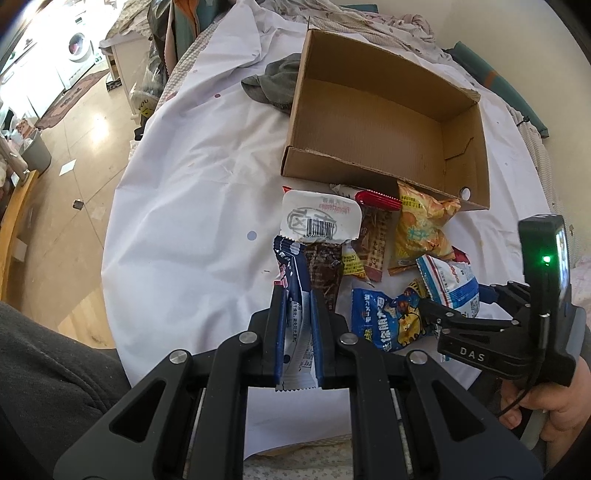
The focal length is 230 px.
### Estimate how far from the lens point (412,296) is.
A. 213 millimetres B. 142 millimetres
A.

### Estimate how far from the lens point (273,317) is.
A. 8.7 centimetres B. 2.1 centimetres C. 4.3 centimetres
A.

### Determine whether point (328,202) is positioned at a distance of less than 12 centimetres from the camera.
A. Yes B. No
B.

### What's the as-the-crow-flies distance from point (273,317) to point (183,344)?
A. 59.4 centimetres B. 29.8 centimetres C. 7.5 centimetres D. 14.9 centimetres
D.

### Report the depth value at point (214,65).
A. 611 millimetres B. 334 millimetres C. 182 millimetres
B.

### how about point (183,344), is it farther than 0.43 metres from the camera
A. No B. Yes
A.

